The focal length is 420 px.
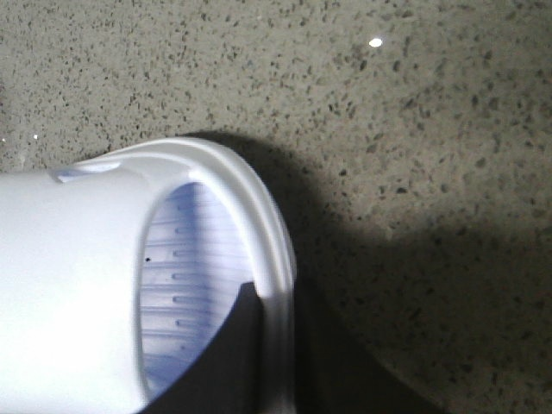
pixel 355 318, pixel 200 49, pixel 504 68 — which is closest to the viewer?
pixel 504 68

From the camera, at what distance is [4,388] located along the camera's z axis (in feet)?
0.455

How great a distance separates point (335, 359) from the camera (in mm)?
75

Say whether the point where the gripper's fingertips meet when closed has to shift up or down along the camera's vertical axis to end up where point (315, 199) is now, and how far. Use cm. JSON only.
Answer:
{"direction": "up", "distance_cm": 3.1}

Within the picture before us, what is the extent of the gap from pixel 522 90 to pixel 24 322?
6.24 inches

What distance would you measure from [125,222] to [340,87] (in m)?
0.080

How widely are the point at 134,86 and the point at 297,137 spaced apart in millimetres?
88

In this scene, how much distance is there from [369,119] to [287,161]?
0.105 feet

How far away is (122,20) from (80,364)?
14.7 cm

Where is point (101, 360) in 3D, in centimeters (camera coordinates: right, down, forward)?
(-5.1, 4.6, 12.2)

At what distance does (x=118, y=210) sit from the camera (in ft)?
0.427

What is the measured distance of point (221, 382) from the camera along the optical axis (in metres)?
0.069

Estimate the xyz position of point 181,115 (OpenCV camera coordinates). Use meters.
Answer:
(-0.040, -0.034, 0.175)

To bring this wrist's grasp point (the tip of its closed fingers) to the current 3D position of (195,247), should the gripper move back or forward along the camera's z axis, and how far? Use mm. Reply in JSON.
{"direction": "forward", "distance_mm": 34}

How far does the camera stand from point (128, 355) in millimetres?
119

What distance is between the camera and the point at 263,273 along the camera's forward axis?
0.106 metres

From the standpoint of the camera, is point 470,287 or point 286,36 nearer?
point 470,287

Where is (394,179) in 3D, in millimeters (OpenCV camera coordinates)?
(35, -6, 129)

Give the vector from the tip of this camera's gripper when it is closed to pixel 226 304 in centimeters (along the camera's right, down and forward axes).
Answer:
(-1.9, 0.5, 2.9)

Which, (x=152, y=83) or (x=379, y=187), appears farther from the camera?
(x=152, y=83)

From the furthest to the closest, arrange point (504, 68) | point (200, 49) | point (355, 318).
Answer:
point (200, 49) > point (355, 318) > point (504, 68)

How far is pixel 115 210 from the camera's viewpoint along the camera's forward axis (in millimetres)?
130

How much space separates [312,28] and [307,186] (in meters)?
0.054

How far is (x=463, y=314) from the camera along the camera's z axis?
0.118 meters

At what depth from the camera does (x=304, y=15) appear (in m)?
0.145

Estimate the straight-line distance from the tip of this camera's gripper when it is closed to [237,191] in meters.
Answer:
0.036

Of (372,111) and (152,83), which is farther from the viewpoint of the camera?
(152,83)
